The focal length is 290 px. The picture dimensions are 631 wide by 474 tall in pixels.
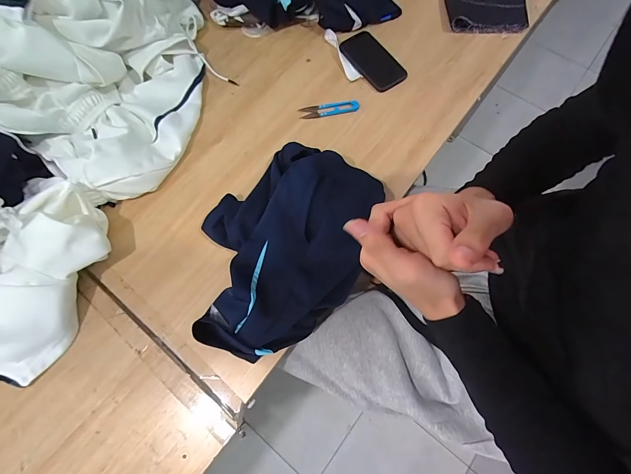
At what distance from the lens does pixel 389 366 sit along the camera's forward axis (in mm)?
456

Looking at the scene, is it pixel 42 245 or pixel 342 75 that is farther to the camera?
pixel 342 75

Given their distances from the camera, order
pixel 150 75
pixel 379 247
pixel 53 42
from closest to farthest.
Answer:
pixel 379 247 < pixel 53 42 < pixel 150 75

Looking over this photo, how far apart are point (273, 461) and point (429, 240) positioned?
123.3 cm

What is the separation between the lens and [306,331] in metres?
0.460

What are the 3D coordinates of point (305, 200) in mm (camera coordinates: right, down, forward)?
(-16, -58, 463)

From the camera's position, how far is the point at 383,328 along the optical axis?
487 millimetres

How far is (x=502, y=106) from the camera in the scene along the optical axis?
154.8 cm

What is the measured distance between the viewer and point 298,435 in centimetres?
116.5

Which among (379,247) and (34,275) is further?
(34,275)

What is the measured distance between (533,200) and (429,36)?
1.645 ft

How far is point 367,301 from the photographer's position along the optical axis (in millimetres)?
526

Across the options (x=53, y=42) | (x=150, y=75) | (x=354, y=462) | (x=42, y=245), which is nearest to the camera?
(x=42, y=245)

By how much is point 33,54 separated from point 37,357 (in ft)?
1.584

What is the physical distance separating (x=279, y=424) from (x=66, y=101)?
1.221 m

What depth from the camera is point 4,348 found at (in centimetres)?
44.2

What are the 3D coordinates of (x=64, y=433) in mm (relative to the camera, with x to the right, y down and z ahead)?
(-367, 288, 440)

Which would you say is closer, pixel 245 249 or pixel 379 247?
pixel 379 247

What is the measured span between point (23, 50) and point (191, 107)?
252 millimetres

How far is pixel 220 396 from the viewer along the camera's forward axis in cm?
44.8

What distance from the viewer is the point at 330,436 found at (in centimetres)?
114.6

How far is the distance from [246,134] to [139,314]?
14.82 inches

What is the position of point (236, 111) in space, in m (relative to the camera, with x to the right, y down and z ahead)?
(-0.164, -0.260, 0.608)
